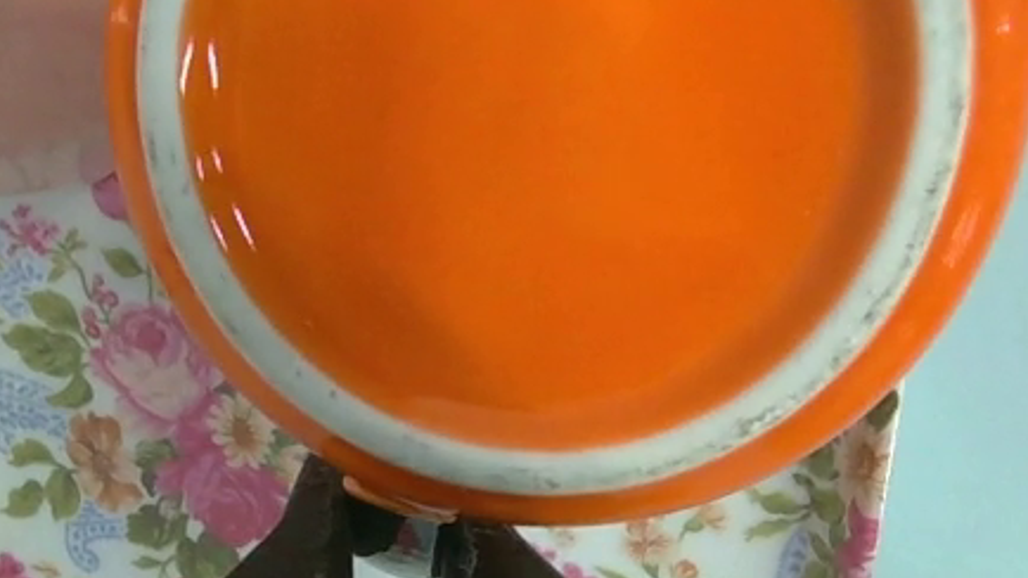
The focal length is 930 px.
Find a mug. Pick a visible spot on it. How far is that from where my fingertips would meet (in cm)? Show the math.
Where the fingertips would meet: pixel (408, 470), depth: about 14.9 cm
Mug: pixel (572, 133), depth: about 8.5 cm
Ahead = object depth - fingertip depth = 8.5 - 14.9 = -6.4 cm
Right of the fingertips: about 1.6 cm
Down from the fingertips: about -3.9 cm
Distance = sqrt(ahead^2 + right^2 + down^2) = sqrt((-6.4)^2 + 1.6^2 + (-3.9)^2) = 7.7 cm
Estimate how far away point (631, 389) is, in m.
0.089
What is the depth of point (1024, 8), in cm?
7.7
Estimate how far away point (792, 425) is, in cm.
8.4
